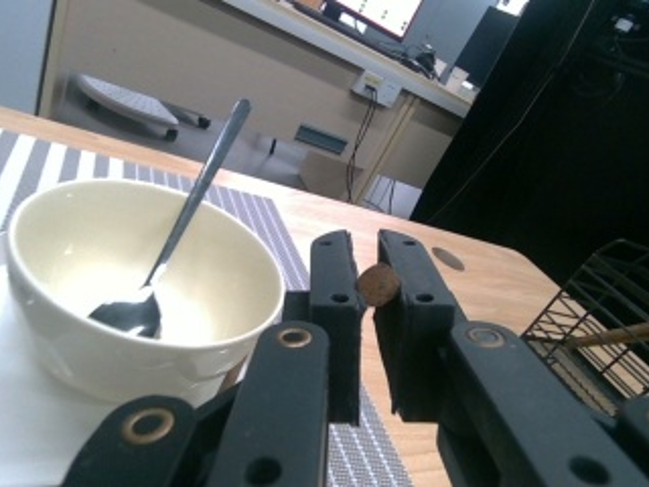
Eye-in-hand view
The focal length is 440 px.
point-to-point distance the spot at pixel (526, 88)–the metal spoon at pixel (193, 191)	151 cm
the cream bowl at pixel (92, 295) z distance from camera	23 cm
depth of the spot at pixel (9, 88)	120 cm
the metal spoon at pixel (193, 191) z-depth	25 cm
